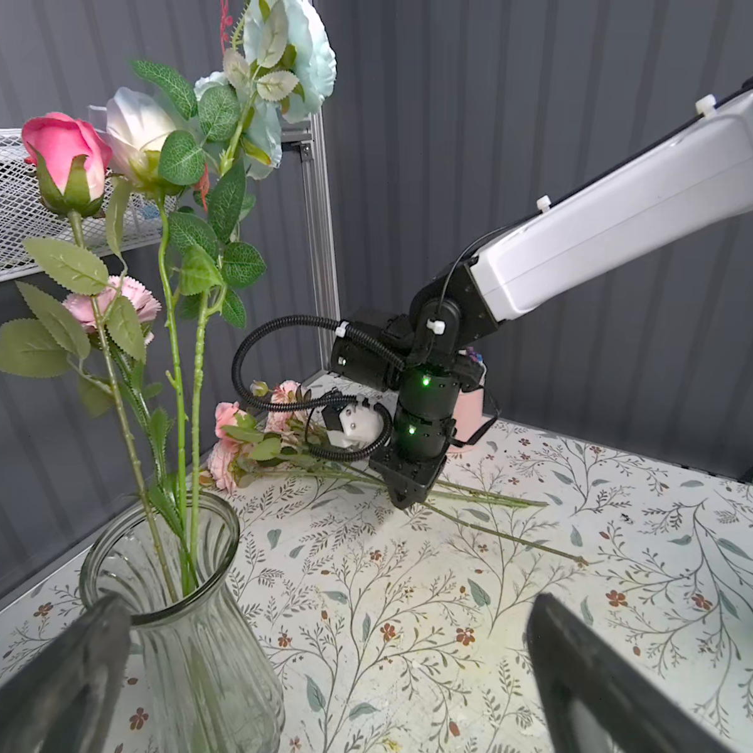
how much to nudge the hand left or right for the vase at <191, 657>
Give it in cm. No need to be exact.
Left: 8 cm
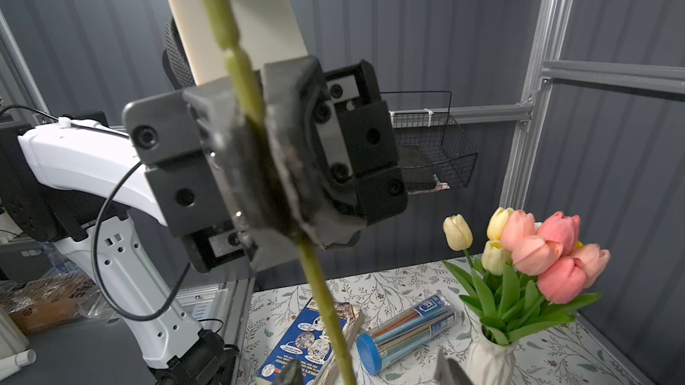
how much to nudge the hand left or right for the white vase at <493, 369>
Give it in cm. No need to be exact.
Right: 16 cm
